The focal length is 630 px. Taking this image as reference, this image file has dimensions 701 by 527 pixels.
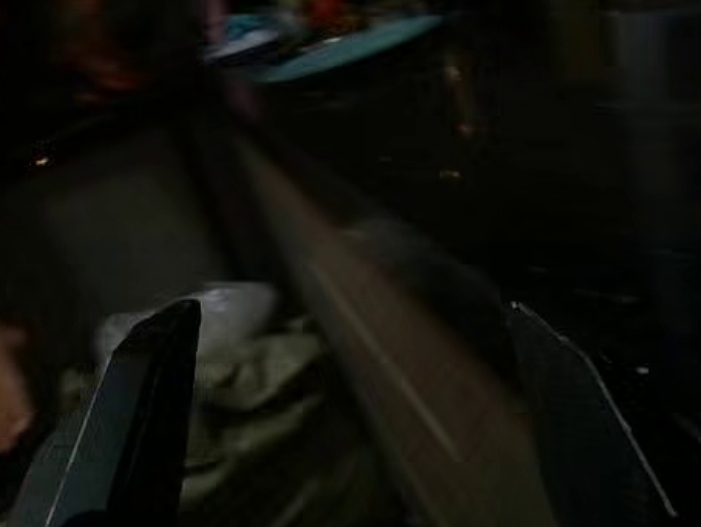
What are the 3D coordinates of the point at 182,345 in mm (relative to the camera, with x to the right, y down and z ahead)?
(-26, 13, 96)

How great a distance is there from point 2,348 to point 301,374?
44.3 cm

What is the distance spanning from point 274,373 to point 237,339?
11.5 centimetres

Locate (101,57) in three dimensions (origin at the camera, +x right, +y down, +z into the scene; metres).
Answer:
(-0.446, -0.368, 1.068)

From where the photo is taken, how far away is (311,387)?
1028mm

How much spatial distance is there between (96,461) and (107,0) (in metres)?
1.144

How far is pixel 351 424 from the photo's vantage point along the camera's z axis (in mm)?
1071

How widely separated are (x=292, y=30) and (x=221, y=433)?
2.234ft

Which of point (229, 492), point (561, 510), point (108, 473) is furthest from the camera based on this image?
point (229, 492)

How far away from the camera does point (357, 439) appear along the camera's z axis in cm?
106.7

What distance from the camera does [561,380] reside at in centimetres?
9.4

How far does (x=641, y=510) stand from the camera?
0.074 metres

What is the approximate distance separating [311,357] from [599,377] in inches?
37.50

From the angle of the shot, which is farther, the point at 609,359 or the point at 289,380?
the point at 289,380

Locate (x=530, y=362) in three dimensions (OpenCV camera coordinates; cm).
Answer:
(2.9, 1.6, 10.4)

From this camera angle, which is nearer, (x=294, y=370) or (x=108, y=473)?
(x=108, y=473)

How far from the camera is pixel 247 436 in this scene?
953 mm

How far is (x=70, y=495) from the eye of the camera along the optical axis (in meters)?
0.066

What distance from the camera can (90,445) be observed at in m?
0.073

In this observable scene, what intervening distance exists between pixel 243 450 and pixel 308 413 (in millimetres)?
120

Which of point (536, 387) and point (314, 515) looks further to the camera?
point (314, 515)

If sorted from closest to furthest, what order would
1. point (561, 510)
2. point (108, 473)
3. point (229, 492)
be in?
point (108, 473) < point (561, 510) < point (229, 492)

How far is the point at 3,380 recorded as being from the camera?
0.769 m
